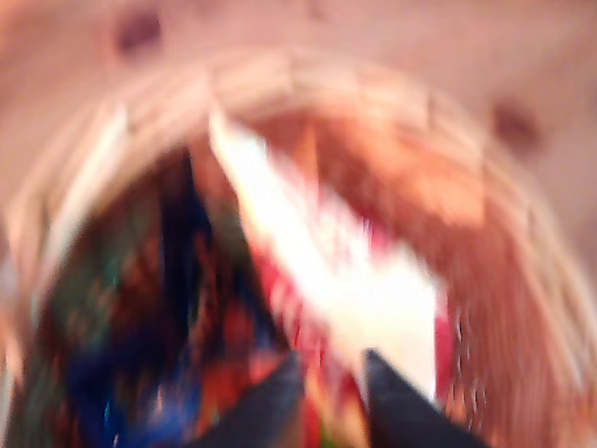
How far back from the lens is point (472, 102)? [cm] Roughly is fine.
37 cm

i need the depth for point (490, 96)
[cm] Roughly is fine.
38 cm

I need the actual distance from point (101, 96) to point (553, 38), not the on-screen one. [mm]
303 mm

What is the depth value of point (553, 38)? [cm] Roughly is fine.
41 cm

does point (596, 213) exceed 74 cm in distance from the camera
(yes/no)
no

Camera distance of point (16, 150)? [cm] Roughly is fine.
30 cm

